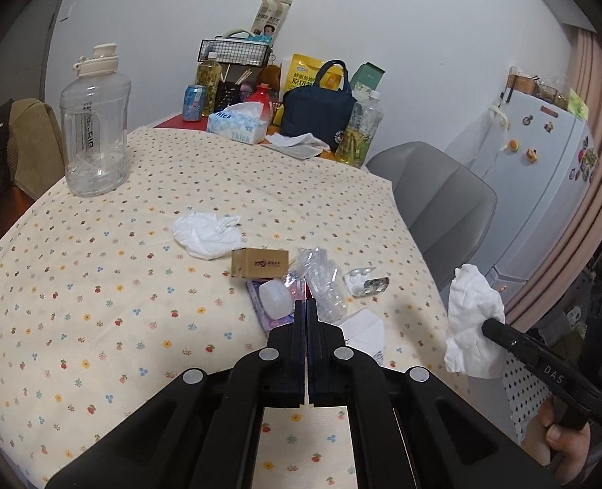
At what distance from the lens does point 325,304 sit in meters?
0.21

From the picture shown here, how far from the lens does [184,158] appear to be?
419 millimetres

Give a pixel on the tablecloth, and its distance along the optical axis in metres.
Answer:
[105,268], 0.194 metres

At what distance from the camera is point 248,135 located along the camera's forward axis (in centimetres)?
53.2

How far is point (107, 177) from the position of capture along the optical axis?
10.71 inches

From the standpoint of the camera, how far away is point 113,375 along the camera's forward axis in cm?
12.7

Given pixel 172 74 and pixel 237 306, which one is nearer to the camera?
pixel 237 306

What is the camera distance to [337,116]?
63.8cm

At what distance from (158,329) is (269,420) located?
12.0cm

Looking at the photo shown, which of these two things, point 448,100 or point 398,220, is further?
point 448,100

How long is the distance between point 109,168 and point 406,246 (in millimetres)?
513

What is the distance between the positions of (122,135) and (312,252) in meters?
0.34

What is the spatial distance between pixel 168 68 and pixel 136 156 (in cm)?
74.0

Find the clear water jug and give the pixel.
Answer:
(94, 126)

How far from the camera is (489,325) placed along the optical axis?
16.7 cm

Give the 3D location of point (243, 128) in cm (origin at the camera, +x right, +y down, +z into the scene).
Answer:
(-13.8, -27.7, 52.4)

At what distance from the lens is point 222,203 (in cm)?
34.1

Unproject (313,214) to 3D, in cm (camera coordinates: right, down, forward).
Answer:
(2.0, -4.9, 39.1)
